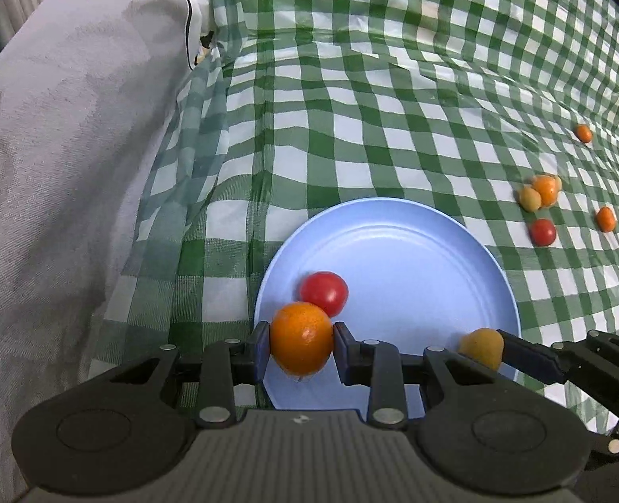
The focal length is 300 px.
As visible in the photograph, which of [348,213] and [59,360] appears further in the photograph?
[348,213]

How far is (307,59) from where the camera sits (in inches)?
13.38

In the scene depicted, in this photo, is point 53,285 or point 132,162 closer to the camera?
point 53,285

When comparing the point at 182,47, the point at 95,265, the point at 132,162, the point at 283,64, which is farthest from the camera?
the point at 283,64

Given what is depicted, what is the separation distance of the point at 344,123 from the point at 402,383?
0.270m

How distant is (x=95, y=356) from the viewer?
0.137 metres

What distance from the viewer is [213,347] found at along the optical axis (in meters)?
0.094

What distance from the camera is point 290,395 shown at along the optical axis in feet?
0.536

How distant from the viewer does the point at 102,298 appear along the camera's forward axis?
0.181m

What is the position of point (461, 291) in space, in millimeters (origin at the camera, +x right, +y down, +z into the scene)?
(121, 31, 211)

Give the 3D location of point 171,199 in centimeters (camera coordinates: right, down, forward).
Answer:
(-10.3, -3.9, 20.1)

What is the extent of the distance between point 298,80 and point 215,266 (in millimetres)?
252

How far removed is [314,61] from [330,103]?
107 millimetres

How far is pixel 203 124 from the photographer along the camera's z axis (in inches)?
10.24

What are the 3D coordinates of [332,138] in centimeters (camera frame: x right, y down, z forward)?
(2.2, -10.9, 27.1)

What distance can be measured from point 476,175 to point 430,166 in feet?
0.199

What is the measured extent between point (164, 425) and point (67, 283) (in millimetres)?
156

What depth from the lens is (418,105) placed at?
1.052 feet

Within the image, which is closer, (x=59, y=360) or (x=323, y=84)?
(x=59, y=360)

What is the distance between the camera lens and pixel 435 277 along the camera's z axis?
21.5 centimetres

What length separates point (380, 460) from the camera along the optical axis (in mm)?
45

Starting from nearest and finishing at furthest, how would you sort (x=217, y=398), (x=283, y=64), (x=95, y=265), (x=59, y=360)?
1. (x=217, y=398)
2. (x=59, y=360)
3. (x=95, y=265)
4. (x=283, y=64)

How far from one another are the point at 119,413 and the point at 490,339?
187 mm
